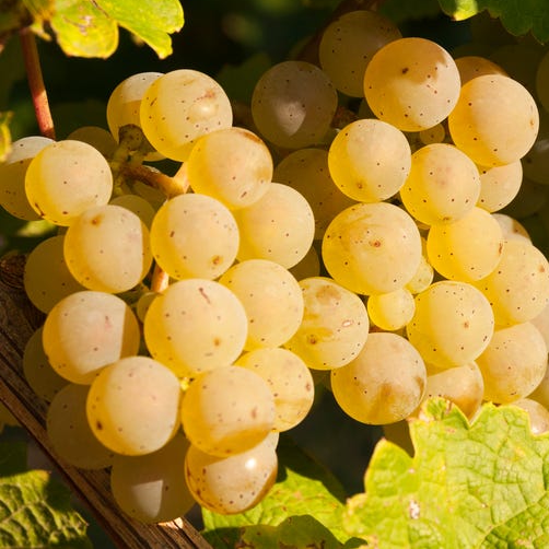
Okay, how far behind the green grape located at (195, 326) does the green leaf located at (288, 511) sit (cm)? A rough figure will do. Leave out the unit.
5
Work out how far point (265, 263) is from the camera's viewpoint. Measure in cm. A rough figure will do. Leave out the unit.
21
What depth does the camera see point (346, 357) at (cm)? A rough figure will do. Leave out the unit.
21
